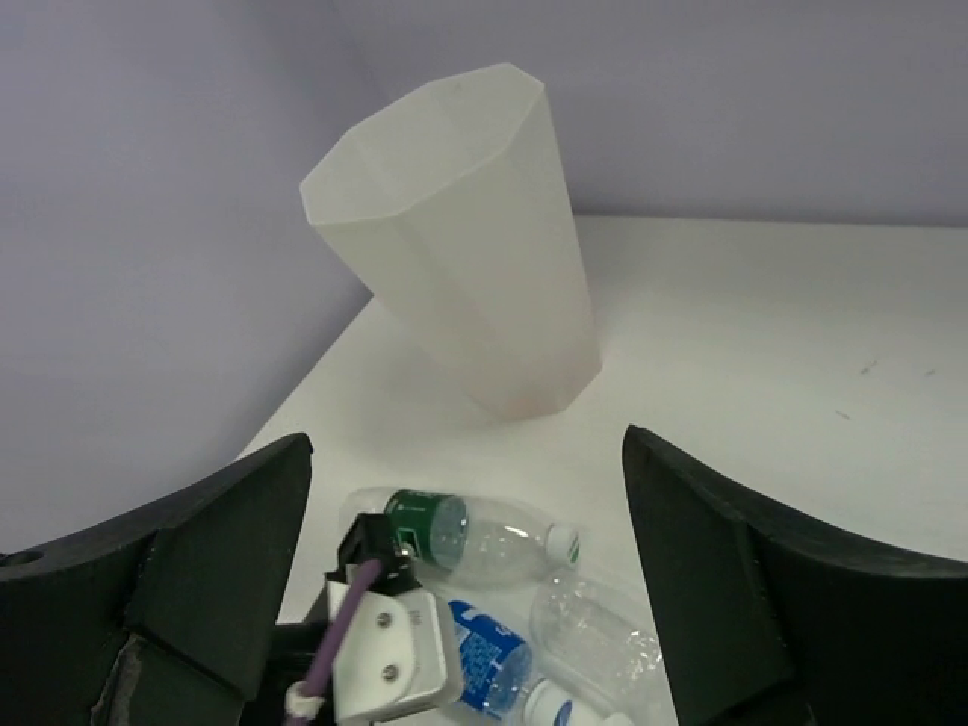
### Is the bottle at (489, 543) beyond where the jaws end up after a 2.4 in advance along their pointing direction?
yes

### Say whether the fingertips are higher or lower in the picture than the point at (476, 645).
higher

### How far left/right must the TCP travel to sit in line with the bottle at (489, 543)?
right 0.3 in

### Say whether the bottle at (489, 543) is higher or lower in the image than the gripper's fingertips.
lower

